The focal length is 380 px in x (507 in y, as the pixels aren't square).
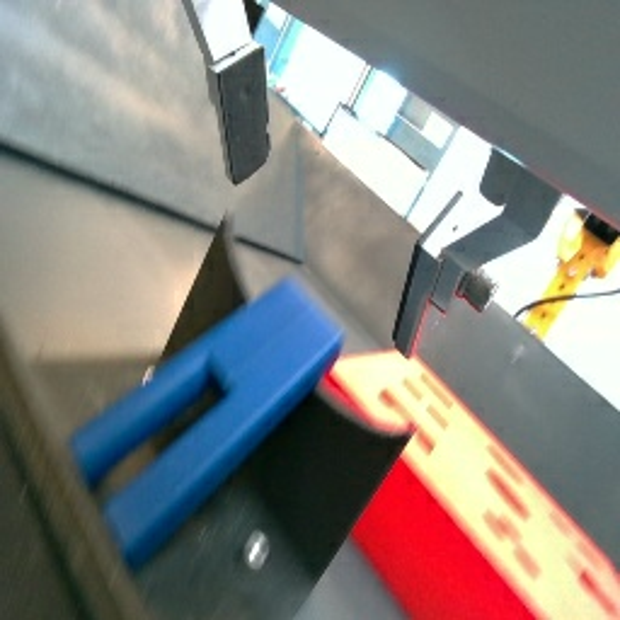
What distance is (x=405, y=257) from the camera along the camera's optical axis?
58.7cm

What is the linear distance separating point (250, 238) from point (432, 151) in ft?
9.809

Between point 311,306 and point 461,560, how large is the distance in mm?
123

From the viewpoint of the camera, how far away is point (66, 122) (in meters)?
0.294

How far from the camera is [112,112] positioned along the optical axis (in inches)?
13.12

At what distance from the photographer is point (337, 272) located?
0.620 meters

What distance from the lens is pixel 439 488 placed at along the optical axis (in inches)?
7.83

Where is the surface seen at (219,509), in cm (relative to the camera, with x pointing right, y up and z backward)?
(-3.5, -6.3, -15.7)

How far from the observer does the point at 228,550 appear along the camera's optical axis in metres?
0.146

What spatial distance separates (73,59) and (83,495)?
0.315 metres

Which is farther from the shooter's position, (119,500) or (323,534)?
(323,534)

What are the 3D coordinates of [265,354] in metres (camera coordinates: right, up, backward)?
(-0.015, -0.013, -0.152)

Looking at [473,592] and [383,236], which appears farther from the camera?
[383,236]

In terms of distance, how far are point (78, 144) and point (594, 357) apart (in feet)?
6.889

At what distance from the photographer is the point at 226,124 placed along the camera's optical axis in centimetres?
16.8

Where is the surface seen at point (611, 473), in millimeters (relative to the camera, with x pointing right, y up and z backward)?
(379, -151, -459)

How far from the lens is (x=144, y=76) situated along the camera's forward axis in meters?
0.371

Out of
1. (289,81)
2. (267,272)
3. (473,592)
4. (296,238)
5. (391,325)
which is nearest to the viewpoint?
(473,592)

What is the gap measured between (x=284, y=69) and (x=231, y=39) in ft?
13.741

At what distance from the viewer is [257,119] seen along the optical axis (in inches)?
6.97

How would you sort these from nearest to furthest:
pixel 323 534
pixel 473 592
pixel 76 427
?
pixel 76 427
pixel 323 534
pixel 473 592

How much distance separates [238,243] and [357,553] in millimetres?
341

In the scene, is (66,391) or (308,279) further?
(308,279)
